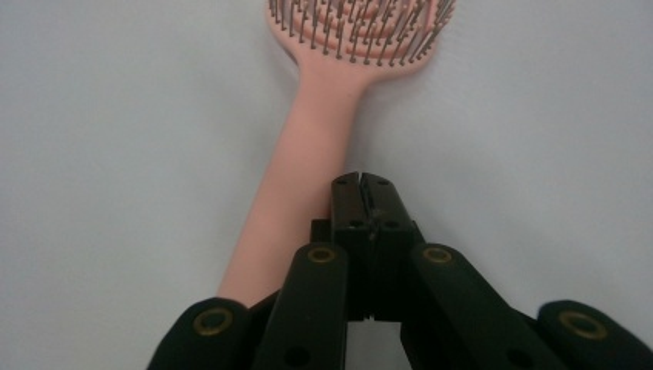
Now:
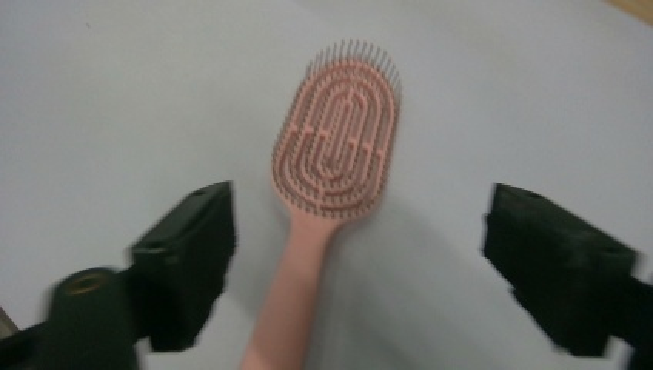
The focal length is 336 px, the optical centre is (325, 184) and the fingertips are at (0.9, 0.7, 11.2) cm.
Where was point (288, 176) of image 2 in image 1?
[294, 9]
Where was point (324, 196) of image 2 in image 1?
[351, 36]
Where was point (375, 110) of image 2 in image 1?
out of view
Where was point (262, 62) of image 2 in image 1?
out of view
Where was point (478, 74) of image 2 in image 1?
out of view
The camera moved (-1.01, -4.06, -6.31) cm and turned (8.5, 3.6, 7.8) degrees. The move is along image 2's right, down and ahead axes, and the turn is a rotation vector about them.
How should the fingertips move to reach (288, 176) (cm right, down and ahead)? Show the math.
Same point in image 1: (294, 9)
Lens distortion: small
With the camera's turn undone = (294, 9) rotated by (-8.5, -3.6, -7.8) degrees = (256, 74)
Disparity in y = 74 - 176 = -102 px
Pixels from centre = 74 - 184 = -110 px
Depth = (focal length * move down - pixels from centre * move ahead) / disparity = (336 * (-4.06) - (-110) * (-6.31)) / (-102) = (-1364.16 - 694.1) / (-102) = -2058.26 / (-102) = 20.2 cm
Right of the camera = (x - centre x) * depth / focal length = (288 - 325) * 20.2 / 336 = -2.2 cm
Down from the camera = (y - centre y) * depth / focal length = (176 - 184) * 20.2 / 336 = -0.5 cm
Offset = (right, down, depth) - fingertips = (-2.2, -0.5, 20.2) - (0.9, 0.7, 11.2) = (-3.1, -1.2, 9.0) cm
Is that point where the fingertips would close? no
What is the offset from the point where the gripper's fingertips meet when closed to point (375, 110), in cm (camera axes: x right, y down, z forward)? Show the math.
Same point in image 1: out of view, so can't triangulate
Estimated depth: about 23.5 cm
Right of the camera = (x - centre x) * depth / focal length = (375 - 325) * 23.5 / 336 = 3.5 cm
Down from the camera = (y - centre y) * depth / focal length = (110 - 184) * 23.5 / 336 = -5.2 cm
Offset = (right, down, depth) - fingertips = (3.5, -5.2, 23.5) - (0.9, 0.7, 11.2) = (2.6, -5.9, 12.3) cm
Is that point where the fingertips would close? no
